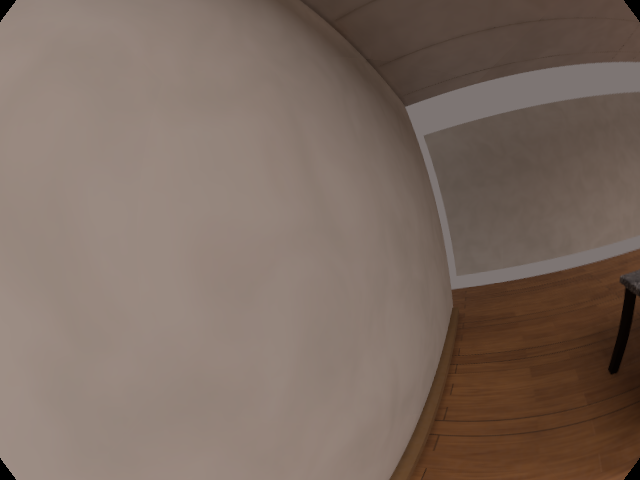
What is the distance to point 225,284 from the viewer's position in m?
0.381

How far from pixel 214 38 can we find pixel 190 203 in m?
0.481

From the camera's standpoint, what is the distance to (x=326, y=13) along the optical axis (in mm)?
1046

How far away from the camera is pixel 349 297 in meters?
0.688

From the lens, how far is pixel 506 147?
3.115 m

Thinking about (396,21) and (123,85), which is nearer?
(123,85)

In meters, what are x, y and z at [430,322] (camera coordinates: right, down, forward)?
(0.813, 0.607, 1.512)

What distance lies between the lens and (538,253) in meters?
3.029

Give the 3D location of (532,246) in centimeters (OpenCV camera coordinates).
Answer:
(399.2, 12.2, 309.7)

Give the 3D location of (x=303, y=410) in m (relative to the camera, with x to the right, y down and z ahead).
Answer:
(-0.039, 0.405, 0.451)

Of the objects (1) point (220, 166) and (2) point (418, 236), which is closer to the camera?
(1) point (220, 166)

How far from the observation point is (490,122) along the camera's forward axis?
10.455 feet

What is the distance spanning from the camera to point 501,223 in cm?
344.0

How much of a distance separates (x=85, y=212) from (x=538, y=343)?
2.806m

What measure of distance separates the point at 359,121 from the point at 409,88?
1899 mm

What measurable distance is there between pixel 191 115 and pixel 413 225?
4.650 ft

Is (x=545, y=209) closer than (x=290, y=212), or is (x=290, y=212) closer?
(x=290, y=212)

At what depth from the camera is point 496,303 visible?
243.8cm

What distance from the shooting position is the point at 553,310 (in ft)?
5.307

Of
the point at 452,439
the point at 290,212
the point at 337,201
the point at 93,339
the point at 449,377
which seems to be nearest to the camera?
the point at 93,339

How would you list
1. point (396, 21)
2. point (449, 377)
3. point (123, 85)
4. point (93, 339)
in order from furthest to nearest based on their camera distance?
1. point (449, 377)
2. point (396, 21)
3. point (123, 85)
4. point (93, 339)

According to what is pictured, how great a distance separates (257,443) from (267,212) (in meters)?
0.497

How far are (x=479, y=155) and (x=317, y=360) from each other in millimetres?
4611
